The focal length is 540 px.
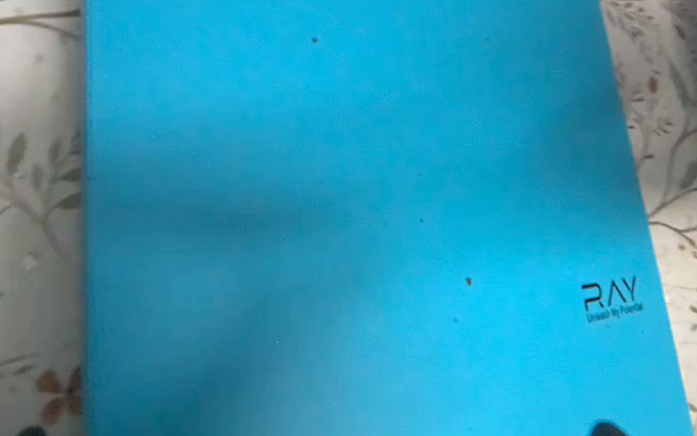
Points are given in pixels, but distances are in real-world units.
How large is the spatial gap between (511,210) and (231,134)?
106 mm

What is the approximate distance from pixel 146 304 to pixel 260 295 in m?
0.029

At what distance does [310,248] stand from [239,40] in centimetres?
5.8

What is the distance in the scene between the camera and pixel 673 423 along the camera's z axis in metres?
0.227

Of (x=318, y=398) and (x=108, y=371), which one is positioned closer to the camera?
(x=108, y=371)

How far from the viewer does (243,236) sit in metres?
0.139

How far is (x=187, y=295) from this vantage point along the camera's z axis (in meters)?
0.130

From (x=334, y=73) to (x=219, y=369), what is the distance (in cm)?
8.4

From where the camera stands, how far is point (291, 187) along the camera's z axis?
0.487 feet

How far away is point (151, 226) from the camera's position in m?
0.127

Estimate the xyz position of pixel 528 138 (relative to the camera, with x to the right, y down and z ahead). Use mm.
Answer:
(68, -29, 207)

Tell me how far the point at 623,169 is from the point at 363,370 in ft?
0.504

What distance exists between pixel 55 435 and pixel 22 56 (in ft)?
0.281

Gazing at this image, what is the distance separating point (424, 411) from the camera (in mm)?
164

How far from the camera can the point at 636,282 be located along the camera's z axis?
23.1cm

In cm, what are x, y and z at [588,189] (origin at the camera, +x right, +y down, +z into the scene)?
(9.6, -1.2, 22.3)

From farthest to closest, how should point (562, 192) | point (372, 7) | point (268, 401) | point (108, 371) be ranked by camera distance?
point (562, 192)
point (372, 7)
point (268, 401)
point (108, 371)

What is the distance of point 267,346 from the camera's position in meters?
0.140

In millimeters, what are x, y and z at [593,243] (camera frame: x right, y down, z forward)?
(95, 8, 220)

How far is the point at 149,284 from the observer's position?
125 millimetres

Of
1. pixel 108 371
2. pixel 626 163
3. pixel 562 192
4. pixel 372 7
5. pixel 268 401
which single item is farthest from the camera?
pixel 626 163

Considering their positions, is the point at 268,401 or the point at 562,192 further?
the point at 562,192

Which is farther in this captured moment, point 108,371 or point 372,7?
point 372,7
